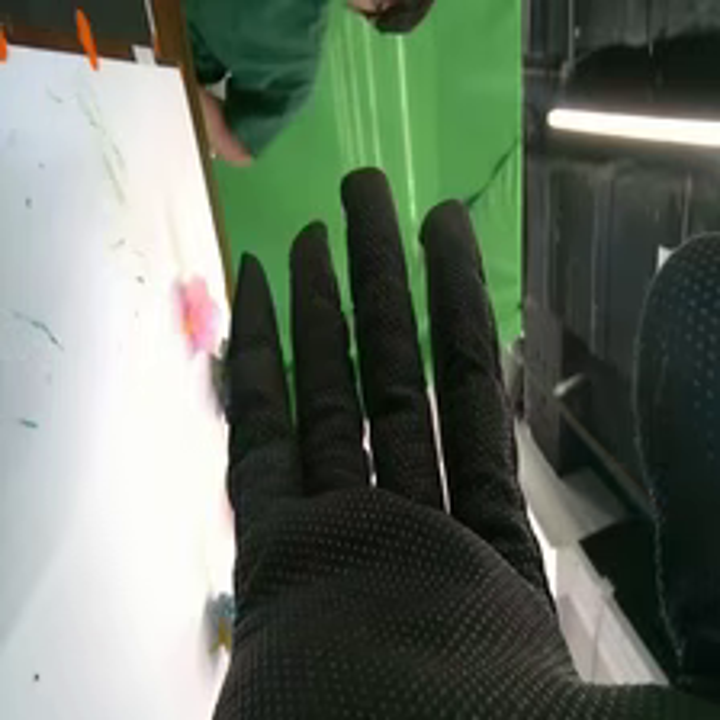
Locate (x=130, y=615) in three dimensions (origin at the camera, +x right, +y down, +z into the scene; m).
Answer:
(-0.123, 0.077, 0.190)

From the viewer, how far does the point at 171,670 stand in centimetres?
22.2

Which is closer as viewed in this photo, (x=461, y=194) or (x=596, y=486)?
(x=461, y=194)

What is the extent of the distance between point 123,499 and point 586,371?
2.033 meters

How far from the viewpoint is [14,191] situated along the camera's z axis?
0.155 m

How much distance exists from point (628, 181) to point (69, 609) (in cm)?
175.1

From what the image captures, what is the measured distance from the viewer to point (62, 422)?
0.163 metres

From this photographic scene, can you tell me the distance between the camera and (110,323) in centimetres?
20.8

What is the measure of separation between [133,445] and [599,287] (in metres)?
1.803

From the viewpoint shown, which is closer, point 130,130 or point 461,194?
point 130,130

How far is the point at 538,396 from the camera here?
203.8cm

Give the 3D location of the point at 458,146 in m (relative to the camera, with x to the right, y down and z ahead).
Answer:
(0.297, -0.376, 1.143)

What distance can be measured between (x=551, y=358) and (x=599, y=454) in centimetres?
34.4

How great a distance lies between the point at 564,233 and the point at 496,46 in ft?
2.717

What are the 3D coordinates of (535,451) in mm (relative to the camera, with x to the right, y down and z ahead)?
(1006, 310, 2125)

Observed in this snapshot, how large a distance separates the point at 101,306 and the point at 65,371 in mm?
39

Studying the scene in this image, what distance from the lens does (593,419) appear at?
5.963ft

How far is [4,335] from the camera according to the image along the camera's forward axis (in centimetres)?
14.1

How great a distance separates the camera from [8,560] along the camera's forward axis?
0.130m

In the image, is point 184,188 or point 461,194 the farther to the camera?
point 461,194

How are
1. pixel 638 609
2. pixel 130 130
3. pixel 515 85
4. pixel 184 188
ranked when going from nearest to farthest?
pixel 130 130 → pixel 184 188 → pixel 515 85 → pixel 638 609

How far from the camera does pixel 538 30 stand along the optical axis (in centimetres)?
166.0

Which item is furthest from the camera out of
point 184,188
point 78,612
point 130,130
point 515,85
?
point 515,85
